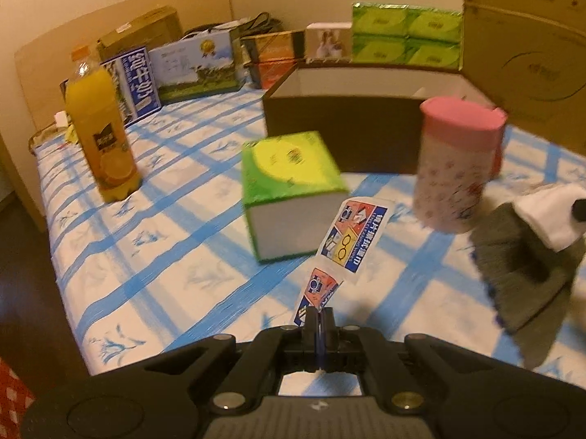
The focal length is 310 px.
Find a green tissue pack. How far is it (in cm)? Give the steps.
Position in the image: (294, 187)
Edges: (243, 204), (346, 185)
Apparent size = √((346 - 243)² + (204 - 185)²) = 105 px
Physical size ≈ 9.5 cm
Distance from the camera = focal length · physical size / apparent size = 310 · 9.5 / 105 = 28.0 cm
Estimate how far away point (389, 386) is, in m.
0.064
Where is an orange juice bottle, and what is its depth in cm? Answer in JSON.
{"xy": [92, 106], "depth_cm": 33.9}
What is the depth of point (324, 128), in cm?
39.1
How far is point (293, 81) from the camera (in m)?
0.526
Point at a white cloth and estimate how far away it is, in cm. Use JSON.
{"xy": [546, 208], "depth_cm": 20.0}
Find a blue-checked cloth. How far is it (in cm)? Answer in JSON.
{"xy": [158, 270], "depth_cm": 31.6}
